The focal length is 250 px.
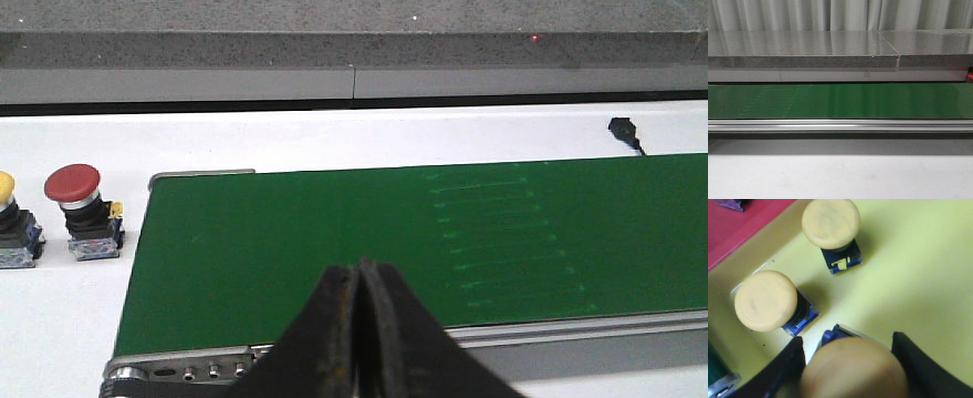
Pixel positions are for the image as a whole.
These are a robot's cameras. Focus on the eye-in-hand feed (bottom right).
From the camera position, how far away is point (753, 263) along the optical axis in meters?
0.23

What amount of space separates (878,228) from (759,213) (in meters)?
0.11

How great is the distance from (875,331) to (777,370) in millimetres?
143

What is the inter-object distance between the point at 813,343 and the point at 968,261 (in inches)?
6.18

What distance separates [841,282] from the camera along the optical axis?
0.23 metres

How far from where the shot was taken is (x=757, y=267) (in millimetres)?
238

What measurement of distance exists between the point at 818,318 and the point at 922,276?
10.1cm

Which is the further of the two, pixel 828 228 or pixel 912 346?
pixel 828 228

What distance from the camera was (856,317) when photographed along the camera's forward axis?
0.729 ft

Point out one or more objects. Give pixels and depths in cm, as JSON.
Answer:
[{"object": "yellow tray", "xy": [938, 262], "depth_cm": 22.3}, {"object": "yellow button", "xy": [852, 378], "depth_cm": 8.0}]

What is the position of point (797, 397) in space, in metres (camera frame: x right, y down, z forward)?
(-0.012, 0.027, 0.069)

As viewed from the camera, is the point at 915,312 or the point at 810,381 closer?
the point at 810,381

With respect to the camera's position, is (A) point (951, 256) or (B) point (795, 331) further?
(A) point (951, 256)

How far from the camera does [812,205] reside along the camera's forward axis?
6.38 inches

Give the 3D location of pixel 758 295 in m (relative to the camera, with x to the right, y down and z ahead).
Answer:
(-0.051, -0.002, 0.155)

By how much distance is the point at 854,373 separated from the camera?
0.265 ft

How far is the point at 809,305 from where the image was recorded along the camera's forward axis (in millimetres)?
201

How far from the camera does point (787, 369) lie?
0.288 feet
